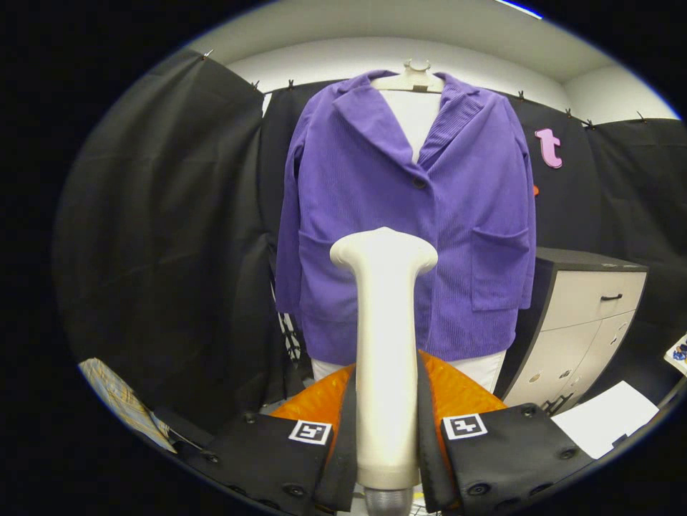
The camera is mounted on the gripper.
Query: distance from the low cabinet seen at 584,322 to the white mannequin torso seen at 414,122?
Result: ~0.624 meters
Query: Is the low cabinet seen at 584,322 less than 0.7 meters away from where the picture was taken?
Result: Yes
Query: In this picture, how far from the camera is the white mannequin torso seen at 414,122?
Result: ~0.317 meters
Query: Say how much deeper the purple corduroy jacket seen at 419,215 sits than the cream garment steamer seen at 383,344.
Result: ~0.193 meters
